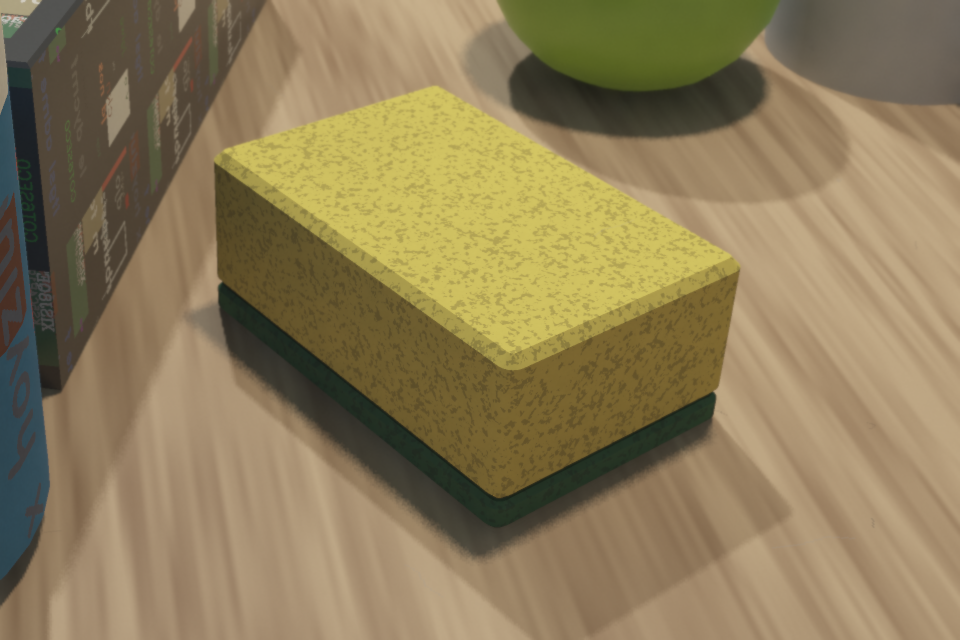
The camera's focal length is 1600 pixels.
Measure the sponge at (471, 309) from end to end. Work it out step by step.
Physical size ≈ 10.6 cm
Edges: (214, 162), (683, 432)
Size in the image = √((683 − 214)² + (432 − 162)²) = 541 px
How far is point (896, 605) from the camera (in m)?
0.275
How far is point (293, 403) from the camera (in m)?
0.312
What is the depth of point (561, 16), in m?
0.406
